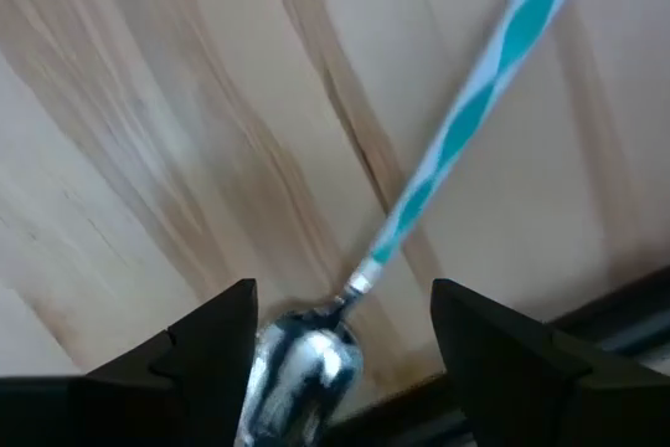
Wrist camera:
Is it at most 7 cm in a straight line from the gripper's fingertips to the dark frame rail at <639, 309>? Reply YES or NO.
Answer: NO.
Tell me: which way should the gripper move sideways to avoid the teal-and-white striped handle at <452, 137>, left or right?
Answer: left
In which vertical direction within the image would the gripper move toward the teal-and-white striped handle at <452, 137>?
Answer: up
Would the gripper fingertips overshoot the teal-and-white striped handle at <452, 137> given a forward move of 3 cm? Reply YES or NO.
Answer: NO.
